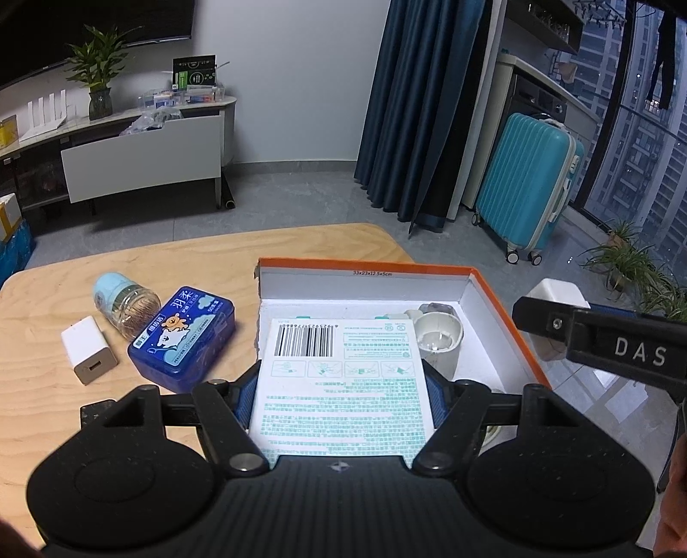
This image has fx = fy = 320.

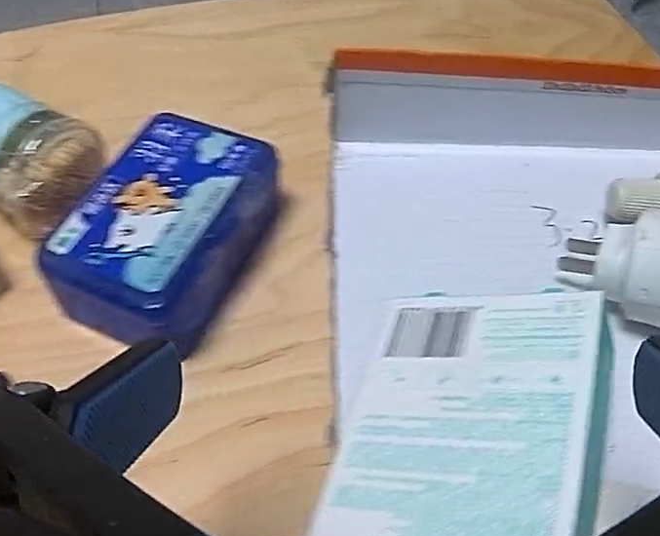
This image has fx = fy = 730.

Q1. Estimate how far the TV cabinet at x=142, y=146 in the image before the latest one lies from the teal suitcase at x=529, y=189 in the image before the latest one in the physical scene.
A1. ~55.3 inches

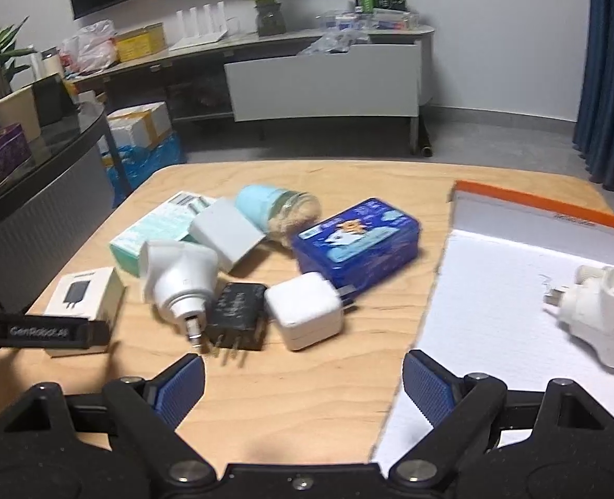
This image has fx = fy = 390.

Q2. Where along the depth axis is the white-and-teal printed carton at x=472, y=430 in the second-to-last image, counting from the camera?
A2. ~7.3 inches

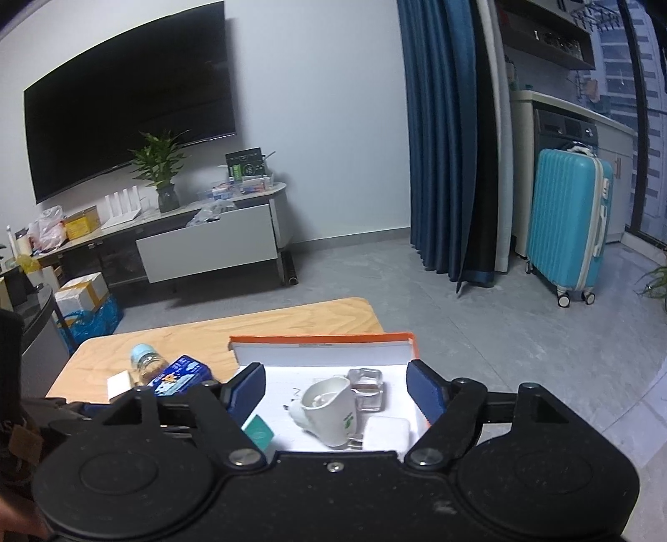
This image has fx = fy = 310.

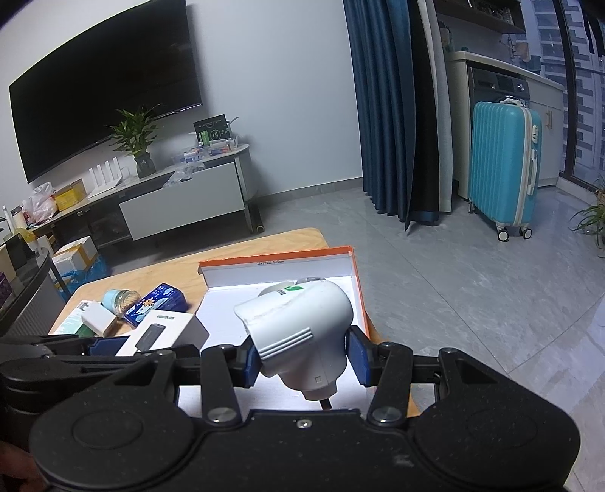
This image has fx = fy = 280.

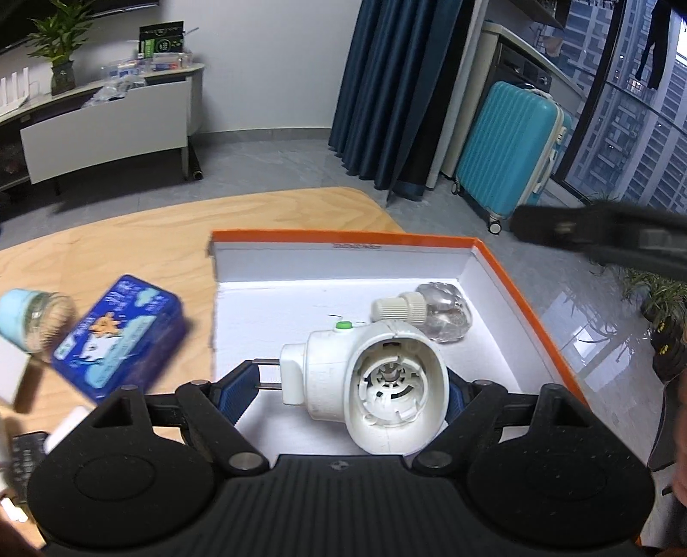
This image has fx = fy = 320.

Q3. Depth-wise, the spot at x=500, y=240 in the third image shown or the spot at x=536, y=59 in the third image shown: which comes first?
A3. the spot at x=500, y=240 in the third image shown

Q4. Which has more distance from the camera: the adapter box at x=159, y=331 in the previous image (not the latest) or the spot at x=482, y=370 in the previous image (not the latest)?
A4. the adapter box at x=159, y=331 in the previous image (not the latest)

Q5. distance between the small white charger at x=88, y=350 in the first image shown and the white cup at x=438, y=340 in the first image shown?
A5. ~11.0 inches

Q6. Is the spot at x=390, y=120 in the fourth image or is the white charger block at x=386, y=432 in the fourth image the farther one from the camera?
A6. the spot at x=390, y=120 in the fourth image

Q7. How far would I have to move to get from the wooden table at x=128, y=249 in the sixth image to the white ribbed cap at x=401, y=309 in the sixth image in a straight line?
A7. ~9.7 inches

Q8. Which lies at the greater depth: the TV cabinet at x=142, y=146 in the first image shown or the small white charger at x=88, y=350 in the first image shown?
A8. the TV cabinet

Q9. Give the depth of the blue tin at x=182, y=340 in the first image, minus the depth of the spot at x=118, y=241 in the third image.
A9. -3.9 inches

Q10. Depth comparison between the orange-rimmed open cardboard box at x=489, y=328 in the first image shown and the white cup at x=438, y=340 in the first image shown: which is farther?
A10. the orange-rimmed open cardboard box

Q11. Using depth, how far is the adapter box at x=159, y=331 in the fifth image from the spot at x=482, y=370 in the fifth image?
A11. ~7.7 inches

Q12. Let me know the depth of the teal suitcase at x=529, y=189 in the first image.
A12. ~41.9 inches

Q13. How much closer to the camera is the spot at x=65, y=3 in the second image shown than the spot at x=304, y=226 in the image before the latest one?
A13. 14.3 inches

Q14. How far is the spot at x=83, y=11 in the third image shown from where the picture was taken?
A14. ~53.3 inches

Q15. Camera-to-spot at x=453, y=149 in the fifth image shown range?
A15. ~54.1 inches

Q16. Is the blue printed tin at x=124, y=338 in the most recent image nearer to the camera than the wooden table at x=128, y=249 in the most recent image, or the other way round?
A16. the blue printed tin

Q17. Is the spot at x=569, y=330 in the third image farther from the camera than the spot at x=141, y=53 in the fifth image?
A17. no

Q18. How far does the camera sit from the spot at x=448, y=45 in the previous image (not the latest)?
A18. ~44.3 inches

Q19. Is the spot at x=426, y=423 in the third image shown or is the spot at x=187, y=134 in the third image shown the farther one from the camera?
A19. the spot at x=187, y=134 in the third image shown

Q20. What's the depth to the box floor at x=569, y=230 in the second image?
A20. ~11.1 inches

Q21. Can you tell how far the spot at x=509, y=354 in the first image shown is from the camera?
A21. ~10.4 inches

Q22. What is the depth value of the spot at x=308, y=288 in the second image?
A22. ~10.6 inches

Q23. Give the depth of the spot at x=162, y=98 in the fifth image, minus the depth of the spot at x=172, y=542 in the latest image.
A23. 45.5 inches

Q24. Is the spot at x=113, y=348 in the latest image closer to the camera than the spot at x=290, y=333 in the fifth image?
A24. no

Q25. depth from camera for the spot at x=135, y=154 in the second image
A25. ~10.5 inches

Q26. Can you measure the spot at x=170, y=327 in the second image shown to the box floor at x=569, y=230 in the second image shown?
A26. ~6.3 inches

